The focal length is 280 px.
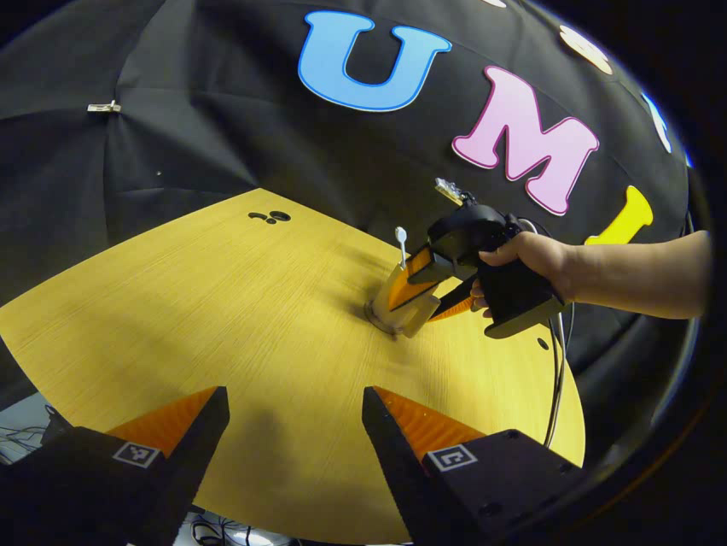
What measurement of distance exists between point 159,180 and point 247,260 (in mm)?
439

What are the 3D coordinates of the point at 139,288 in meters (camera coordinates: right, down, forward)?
(-0.284, 0.023, 0.264)

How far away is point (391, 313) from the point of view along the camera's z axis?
414 mm

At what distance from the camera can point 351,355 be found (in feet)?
1.167

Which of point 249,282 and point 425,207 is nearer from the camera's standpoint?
point 249,282

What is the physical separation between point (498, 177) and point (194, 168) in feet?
2.601

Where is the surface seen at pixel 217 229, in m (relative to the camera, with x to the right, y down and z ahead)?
(-0.276, -0.097, 0.461)

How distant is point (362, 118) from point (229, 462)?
2.412 feet

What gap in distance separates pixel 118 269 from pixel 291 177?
53.1 centimetres

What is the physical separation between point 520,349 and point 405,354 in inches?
15.00

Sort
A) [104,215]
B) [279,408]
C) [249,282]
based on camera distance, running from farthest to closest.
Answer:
[104,215]
[249,282]
[279,408]

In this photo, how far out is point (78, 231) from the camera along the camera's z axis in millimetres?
393

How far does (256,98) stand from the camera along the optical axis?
532mm

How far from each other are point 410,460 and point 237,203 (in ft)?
2.204

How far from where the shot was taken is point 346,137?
59.9cm

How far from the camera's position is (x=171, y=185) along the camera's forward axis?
1.858 feet

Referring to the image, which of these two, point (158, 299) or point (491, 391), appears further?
point (491, 391)

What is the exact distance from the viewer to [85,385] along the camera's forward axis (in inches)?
5.17

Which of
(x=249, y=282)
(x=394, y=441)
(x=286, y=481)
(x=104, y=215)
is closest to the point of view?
(x=394, y=441)

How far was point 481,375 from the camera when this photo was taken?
45.2 centimetres

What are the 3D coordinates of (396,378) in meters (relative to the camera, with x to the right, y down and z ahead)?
(0.052, 0.164, 0.357)

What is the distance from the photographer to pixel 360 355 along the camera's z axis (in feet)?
1.192
